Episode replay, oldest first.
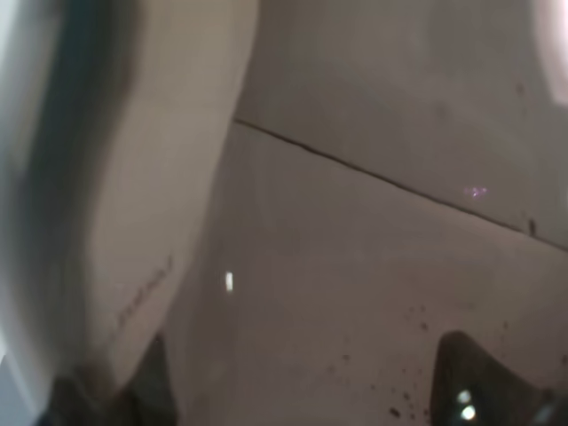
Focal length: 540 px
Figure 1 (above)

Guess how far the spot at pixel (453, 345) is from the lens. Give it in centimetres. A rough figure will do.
Seen from the camera, the spot at pixel (453, 345) lies at a depth of 11 cm.

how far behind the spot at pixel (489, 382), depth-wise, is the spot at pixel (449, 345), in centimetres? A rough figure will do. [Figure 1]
The extra depth of the spot at pixel (449, 345) over the spot at pixel (489, 382) is 2 cm.

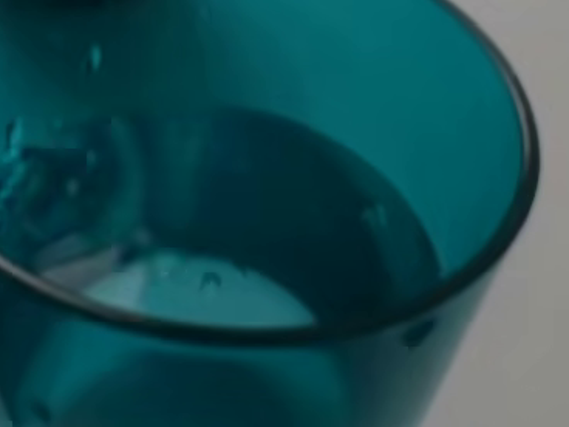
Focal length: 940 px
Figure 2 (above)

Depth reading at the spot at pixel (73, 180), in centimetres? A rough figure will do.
Measured from the camera, the spot at pixel (73, 180) is 15 cm away.

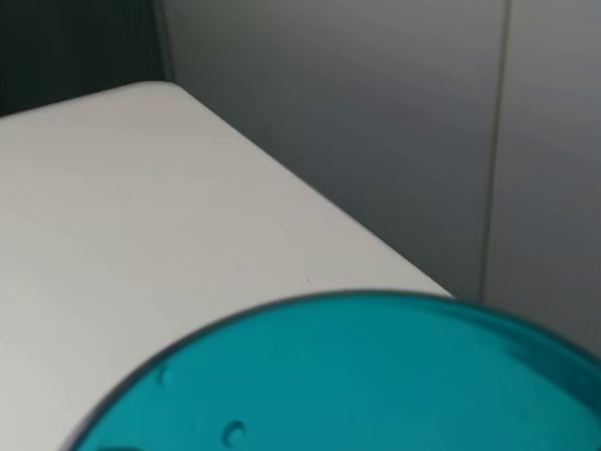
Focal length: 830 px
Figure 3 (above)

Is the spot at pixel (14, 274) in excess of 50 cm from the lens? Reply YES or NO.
NO

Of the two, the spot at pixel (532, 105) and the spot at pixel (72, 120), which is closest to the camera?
Between the spot at pixel (532, 105) and the spot at pixel (72, 120), the one closer to the camera is the spot at pixel (532, 105).

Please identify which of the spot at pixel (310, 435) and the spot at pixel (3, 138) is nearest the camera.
The nearer to the camera, of the spot at pixel (310, 435) and the spot at pixel (3, 138), is the spot at pixel (310, 435).

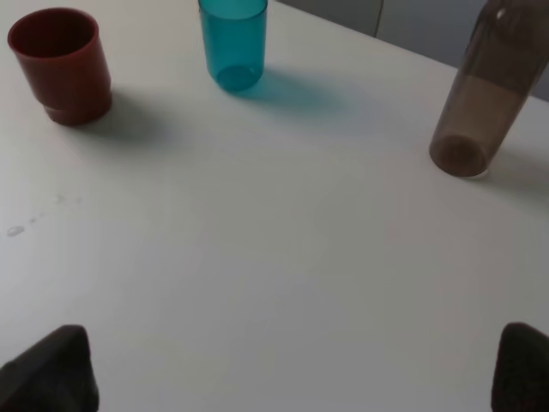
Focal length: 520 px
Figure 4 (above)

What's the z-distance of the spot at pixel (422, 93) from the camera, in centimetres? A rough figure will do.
The spot at pixel (422, 93) sits 59 cm from the camera.

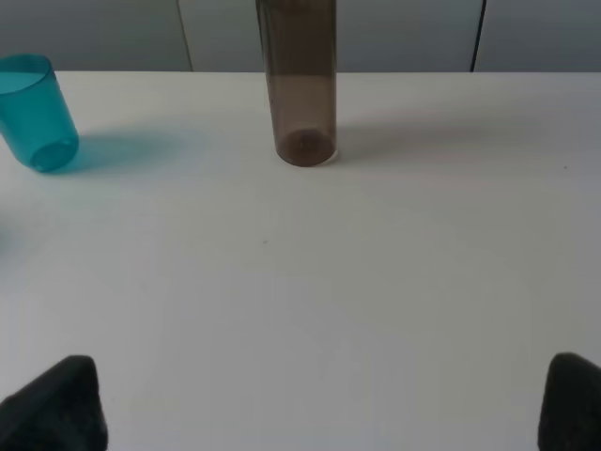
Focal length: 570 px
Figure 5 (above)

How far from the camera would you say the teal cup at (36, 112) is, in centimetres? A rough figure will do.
From the lens, the teal cup at (36, 112) is about 51 cm away.

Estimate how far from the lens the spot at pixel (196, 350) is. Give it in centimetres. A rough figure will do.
The camera sees the spot at pixel (196, 350) at a depth of 42 cm.

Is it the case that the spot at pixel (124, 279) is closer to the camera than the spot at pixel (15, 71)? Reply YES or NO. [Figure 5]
YES

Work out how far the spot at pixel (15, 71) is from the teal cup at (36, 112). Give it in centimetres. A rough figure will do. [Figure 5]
The spot at pixel (15, 71) and the teal cup at (36, 112) sit about 6 cm from each other.

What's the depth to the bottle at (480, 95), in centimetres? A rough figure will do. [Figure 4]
The bottle at (480, 95) lies at roughly 44 cm from the camera.

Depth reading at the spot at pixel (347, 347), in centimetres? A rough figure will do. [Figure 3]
Looking through the camera, the spot at pixel (347, 347) is about 12 cm away.

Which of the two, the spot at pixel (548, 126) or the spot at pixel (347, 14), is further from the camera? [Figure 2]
Between the spot at pixel (347, 14) and the spot at pixel (548, 126), the one that lies farther from the camera is the spot at pixel (548, 126).

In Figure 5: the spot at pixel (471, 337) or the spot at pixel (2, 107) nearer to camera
Of the spot at pixel (471, 337) and the spot at pixel (2, 107), nearest the camera position is the spot at pixel (471, 337).

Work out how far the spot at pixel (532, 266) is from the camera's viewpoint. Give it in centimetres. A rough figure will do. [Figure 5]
The estimated depth of the spot at pixel (532, 266) from the camera is 47 cm.

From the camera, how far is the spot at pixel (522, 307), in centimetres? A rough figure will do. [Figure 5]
Judging by eye, the spot at pixel (522, 307) is 44 cm from the camera.

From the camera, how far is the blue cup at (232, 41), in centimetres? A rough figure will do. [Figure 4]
The distance from the camera to the blue cup at (232, 41) is 52 cm.

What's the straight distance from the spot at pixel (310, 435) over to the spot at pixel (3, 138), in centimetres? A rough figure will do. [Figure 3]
The vector from the spot at pixel (310, 435) to the spot at pixel (3, 138) has a length of 44 cm.

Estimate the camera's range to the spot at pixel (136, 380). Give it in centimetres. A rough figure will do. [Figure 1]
The spot at pixel (136, 380) lies at roughly 10 cm from the camera.

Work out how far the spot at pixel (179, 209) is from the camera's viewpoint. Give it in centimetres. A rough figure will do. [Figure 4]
Looking through the camera, the spot at pixel (179, 209) is about 48 cm away.

